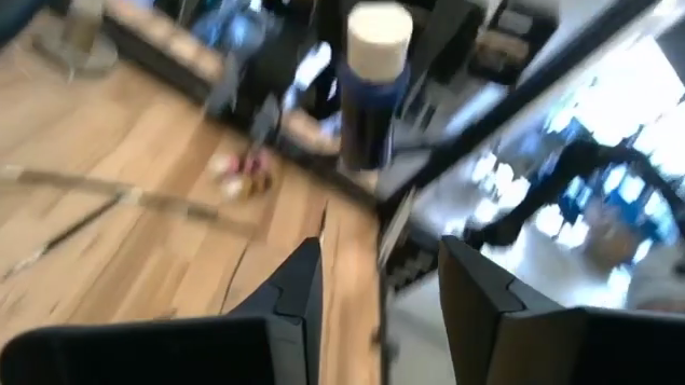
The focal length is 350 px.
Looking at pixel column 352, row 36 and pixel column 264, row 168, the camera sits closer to pixel column 352, row 36.
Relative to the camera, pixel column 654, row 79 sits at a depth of 306.4 cm.
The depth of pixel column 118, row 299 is 36.4 cm.
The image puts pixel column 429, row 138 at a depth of 65.9 cm.
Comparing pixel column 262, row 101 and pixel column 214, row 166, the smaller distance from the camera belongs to pixel column 214, row 166.
